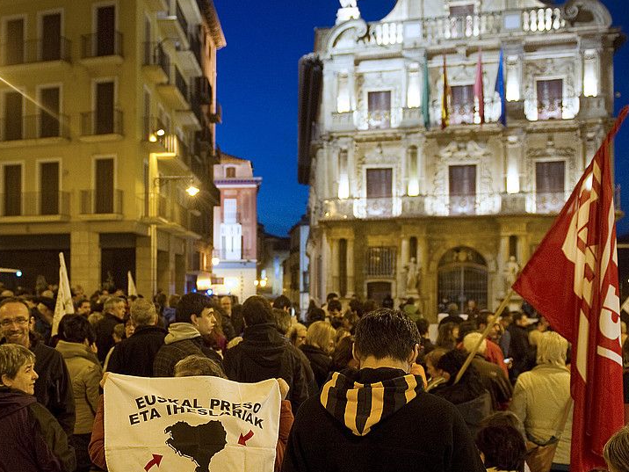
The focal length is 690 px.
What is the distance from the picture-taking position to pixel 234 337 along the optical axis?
342 inches

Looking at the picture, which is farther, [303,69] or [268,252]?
[268,252]

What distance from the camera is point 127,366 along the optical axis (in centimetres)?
567

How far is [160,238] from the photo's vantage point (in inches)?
1171

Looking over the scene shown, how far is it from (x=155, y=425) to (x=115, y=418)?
0.68 ft

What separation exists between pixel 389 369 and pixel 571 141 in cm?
3573

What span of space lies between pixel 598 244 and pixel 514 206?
31547mm

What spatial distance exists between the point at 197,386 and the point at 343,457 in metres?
1.00

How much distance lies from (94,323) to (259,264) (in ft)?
204

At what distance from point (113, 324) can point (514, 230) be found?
96.8 ft

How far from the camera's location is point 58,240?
85.9 ft

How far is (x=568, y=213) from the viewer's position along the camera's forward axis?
5.13 m

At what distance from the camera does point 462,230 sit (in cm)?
3583

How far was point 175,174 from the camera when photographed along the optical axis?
3095cm

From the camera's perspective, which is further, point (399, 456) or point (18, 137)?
point (18, 137)

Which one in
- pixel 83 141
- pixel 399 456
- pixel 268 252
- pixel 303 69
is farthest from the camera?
pixel 268 252

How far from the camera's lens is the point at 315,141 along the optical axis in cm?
4025

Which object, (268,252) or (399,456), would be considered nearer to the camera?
(399,456)

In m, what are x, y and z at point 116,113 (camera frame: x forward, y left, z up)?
(25.57, 7.46, 4.59)

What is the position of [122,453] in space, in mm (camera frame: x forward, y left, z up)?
(3213, 933, -1056)

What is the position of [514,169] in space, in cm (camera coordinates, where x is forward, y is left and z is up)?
(3574, -991, 328)

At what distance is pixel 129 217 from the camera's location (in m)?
25.6

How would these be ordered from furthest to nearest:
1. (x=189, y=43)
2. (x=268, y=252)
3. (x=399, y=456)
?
1. (x=268, y=252)
2. (x=189, y=43)
3. (x=399, y=456)
